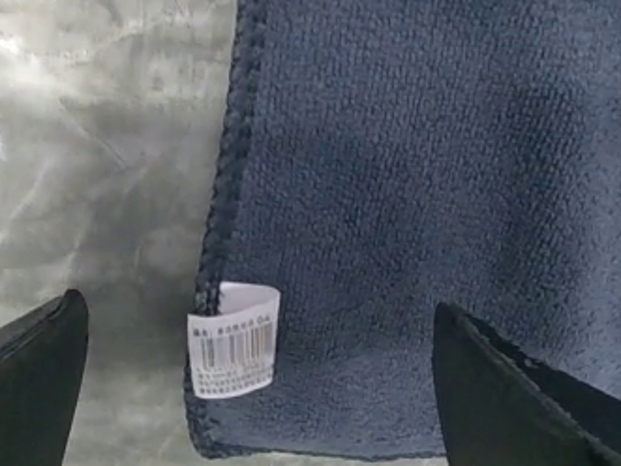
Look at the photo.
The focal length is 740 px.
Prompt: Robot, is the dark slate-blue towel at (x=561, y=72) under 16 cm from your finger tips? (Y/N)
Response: Y

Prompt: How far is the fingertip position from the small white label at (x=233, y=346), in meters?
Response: 0.011 m

